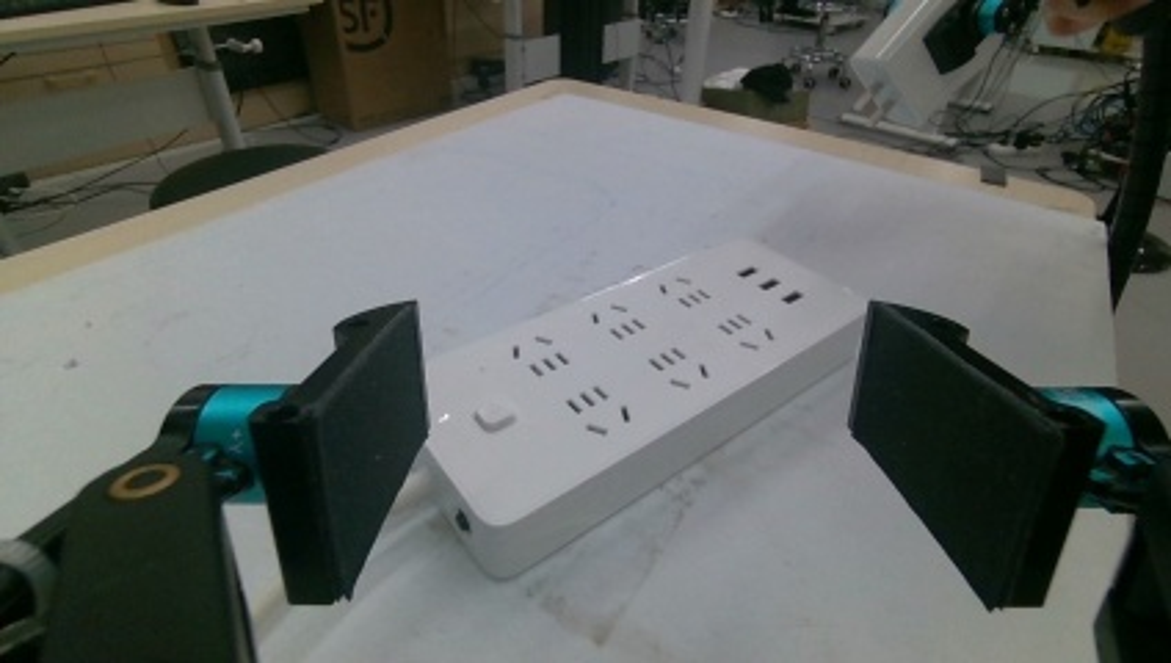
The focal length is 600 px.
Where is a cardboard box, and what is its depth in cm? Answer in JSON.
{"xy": [376, 40], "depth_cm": 233.2}
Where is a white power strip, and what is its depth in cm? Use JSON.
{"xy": [586, 401], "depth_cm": 22.8}
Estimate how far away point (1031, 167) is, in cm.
247.9
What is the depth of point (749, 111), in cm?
213.2
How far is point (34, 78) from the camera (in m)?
1.786
